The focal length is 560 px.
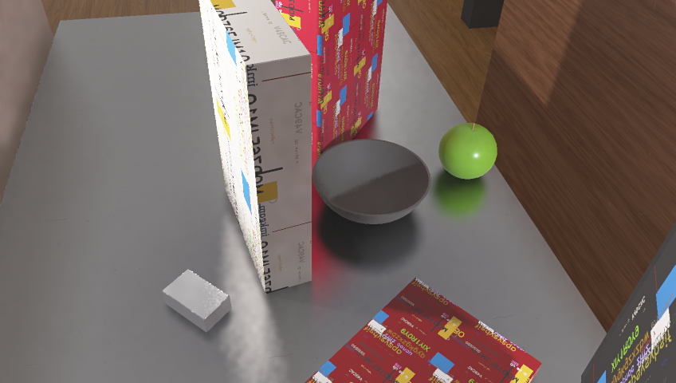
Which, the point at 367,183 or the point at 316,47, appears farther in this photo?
the point at 367,183

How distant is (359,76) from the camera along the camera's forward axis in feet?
2.672

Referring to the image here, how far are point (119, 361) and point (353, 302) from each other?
258 mm

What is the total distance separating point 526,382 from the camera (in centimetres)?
55.4

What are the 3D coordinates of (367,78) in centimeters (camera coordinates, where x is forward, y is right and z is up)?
(84.7, 4.4, 17.0)

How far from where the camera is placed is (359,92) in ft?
2.750

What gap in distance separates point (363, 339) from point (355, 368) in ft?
0.113

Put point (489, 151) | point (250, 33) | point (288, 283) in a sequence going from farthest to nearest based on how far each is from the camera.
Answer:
point (489, 151)
point (288, 283)
point (250, 33)

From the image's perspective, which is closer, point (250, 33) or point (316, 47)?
point (250, 33)

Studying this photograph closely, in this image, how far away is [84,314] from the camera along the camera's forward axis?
62.3 centimetres

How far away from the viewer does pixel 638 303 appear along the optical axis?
40.1 cm

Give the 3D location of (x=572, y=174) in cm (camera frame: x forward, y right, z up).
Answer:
(116.3, 48.6, 3.6)

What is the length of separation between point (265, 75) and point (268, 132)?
0.058 meters

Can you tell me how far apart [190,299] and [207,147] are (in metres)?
0.305

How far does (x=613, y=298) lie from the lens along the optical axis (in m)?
1.083

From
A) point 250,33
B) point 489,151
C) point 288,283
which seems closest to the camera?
point 250,33

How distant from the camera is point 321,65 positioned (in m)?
0.686

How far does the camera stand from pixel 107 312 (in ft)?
2.055

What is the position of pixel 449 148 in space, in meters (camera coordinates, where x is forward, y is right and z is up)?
(0.777, 0.154, 0.060)

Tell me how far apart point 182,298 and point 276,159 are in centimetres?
20.4

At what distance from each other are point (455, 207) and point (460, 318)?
0.665ft

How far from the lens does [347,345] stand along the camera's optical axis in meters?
0.578

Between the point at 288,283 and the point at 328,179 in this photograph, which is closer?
the point at 288,283
